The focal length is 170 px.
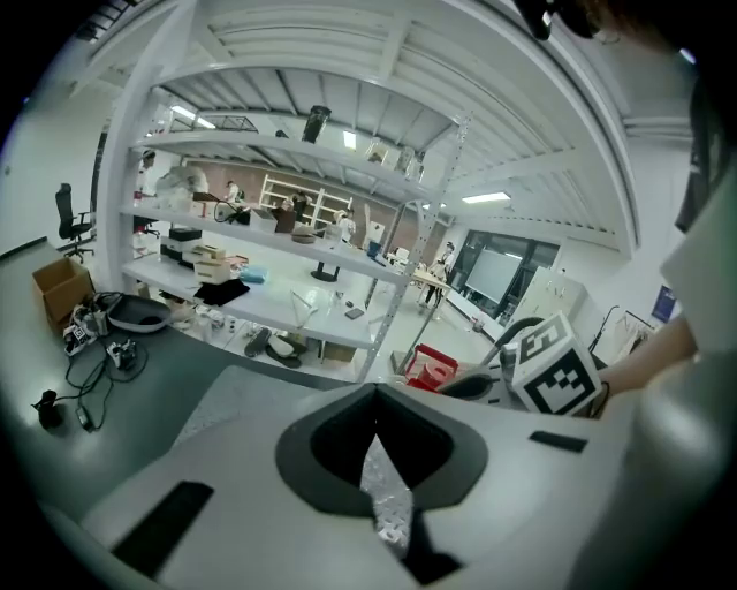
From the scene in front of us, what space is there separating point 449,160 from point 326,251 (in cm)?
71.1

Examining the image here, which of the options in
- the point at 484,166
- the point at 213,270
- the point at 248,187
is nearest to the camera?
the point at 213,270

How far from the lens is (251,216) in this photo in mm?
678

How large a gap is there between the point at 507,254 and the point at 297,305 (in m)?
4.95

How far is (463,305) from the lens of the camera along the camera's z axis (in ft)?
15.20

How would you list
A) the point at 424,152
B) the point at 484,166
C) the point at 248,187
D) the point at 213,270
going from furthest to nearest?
the point at 248,187 > the point at 484,166 > the point at 424,152 > the point at 213,270

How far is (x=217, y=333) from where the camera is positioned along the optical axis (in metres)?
1.03

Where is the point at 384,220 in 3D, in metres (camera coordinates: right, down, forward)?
(0.395, -2.399, 5.179)

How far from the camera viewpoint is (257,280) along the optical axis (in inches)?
43.60

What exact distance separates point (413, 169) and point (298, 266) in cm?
325.1

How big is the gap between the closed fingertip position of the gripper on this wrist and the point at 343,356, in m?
1.29

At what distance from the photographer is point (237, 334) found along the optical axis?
112.8 cm

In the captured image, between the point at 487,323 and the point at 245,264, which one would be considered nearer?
the point at 245,264

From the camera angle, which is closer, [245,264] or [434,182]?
[245,264]

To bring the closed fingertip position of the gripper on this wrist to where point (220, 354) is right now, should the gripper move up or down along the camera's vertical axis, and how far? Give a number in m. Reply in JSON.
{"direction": "down", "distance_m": 0.280}

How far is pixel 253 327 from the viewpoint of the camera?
1225 millimetres

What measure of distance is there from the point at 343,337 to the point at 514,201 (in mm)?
3970

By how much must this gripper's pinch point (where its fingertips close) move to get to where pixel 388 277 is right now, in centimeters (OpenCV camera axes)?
(7.5, -15.0, 72.0)

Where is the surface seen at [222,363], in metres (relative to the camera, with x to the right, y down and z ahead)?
(-0.825, 0.369, 0.758)

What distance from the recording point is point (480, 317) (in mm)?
3933

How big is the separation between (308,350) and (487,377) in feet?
4.31

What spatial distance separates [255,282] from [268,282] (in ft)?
0.34

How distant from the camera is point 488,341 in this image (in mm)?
3397

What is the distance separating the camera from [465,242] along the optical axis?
5.15 metres

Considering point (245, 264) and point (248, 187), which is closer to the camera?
point (245, 264)

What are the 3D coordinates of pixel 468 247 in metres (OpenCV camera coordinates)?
(3.070, -1.591, 5.008)

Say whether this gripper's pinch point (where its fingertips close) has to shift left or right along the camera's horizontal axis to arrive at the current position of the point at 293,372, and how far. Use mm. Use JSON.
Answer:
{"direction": "left", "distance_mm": 462}
